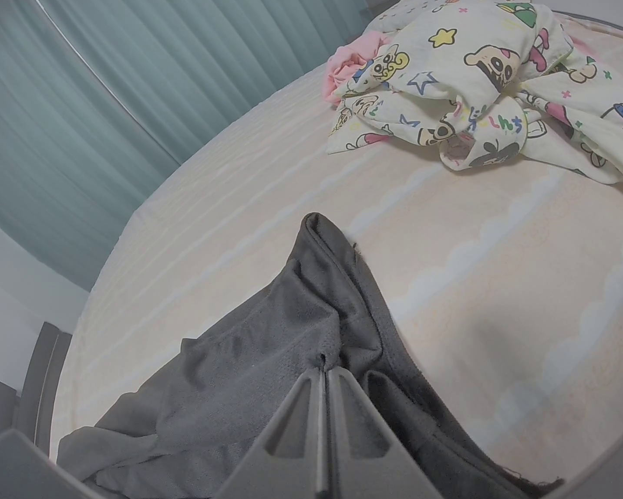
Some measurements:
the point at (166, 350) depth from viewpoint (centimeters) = 20.9
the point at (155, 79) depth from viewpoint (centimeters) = 96.9
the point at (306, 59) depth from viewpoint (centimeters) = 116.5
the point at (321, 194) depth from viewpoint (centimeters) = 22.6
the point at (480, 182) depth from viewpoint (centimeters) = 13.8
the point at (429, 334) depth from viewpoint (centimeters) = 10.4
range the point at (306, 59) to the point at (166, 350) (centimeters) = 161.1
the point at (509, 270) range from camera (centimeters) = 9.8
